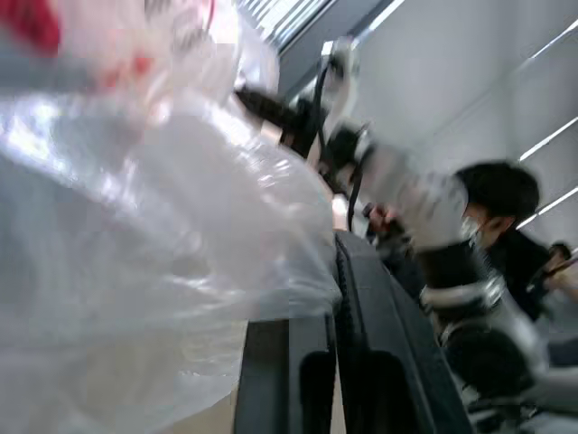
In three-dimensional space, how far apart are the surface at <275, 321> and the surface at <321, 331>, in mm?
Around 9 mm, point to point.
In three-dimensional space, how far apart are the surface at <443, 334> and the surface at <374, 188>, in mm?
Around 148 mm, point to point.
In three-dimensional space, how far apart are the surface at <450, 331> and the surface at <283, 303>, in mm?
Around 303 mm, point to point.
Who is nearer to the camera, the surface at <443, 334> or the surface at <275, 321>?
Closer: the surface at <275, 321>
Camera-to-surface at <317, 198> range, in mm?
The depth is 88 mm.
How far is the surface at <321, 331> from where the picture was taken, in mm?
It's 64 mm away.
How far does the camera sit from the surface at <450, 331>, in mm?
Its depth is about 319 mm.
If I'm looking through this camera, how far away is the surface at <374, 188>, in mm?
339 mm.
